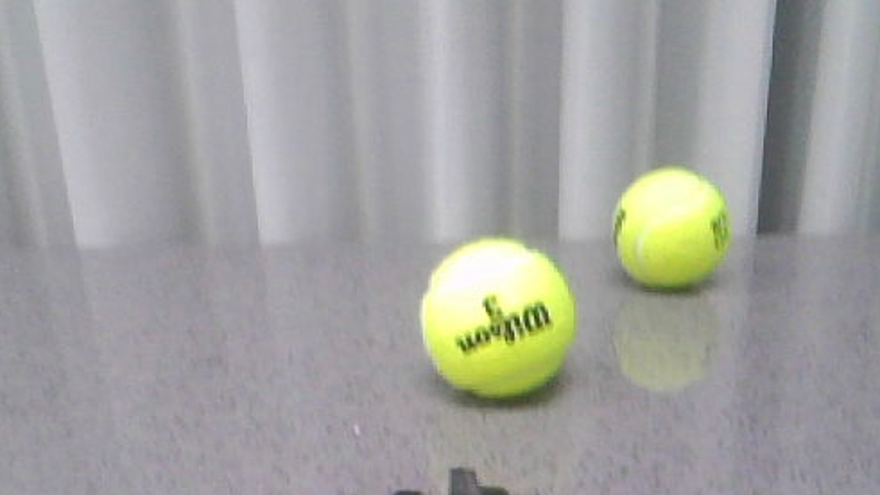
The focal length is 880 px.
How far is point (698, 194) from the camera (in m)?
0.507
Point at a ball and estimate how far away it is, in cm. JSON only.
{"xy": [497, 314], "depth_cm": 36.7}
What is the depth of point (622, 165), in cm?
65.4
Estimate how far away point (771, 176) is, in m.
0.665
